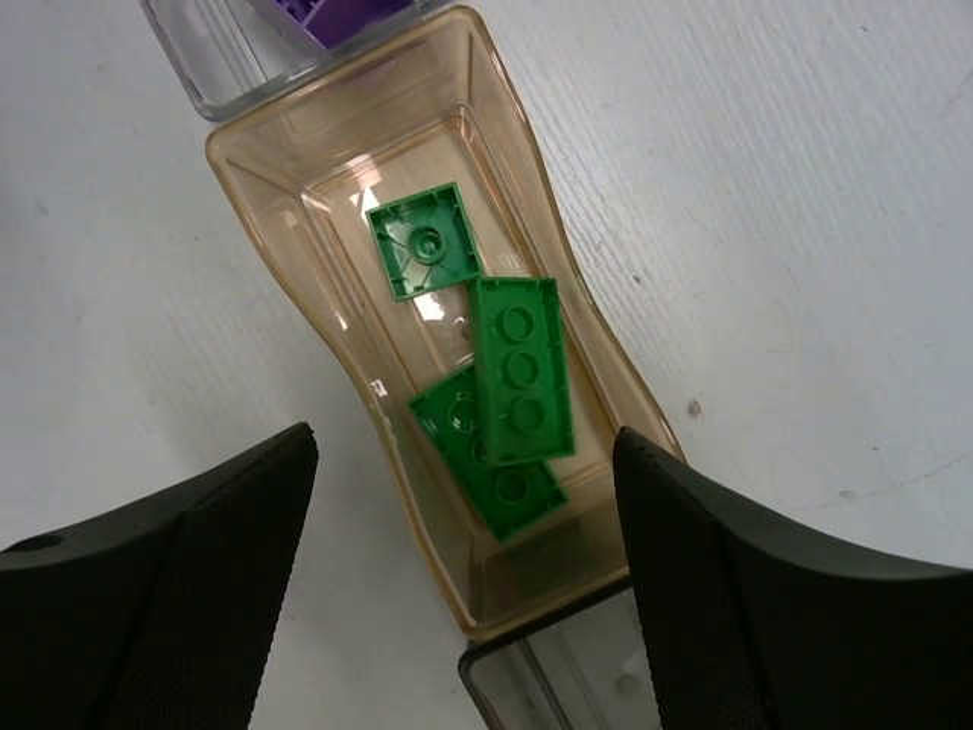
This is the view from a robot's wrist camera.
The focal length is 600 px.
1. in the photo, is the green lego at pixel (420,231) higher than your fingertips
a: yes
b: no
a
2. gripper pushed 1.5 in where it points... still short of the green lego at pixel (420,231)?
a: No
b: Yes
b
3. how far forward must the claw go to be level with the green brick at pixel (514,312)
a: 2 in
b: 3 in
b
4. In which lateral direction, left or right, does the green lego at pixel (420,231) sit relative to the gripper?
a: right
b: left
b
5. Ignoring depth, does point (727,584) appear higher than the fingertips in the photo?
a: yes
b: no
b
